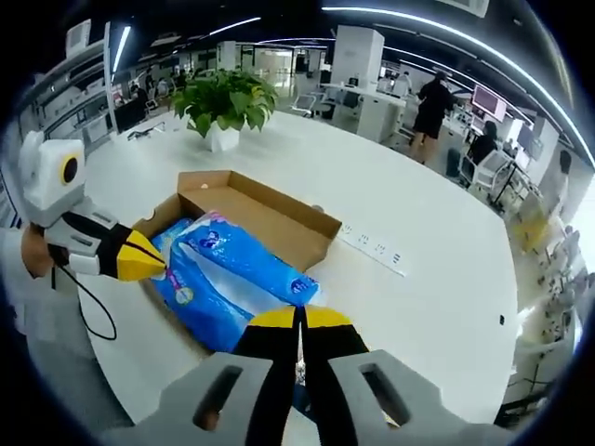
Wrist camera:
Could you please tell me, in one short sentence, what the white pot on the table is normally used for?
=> It is normally used to hold a growing plant.
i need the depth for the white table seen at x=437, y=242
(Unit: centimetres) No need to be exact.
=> It's roughly 41 centimeters from the lens.
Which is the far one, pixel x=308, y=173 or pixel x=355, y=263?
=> Pixel x=308, y=173 is the farther one.
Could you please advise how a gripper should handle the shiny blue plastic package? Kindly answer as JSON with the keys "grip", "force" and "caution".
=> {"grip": "pinch a loose fold or edge of the plastic", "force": "gentle but firm", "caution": "lift slowly so the slippery plastic does not slide or tear"}
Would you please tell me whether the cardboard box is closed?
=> No, it is open.
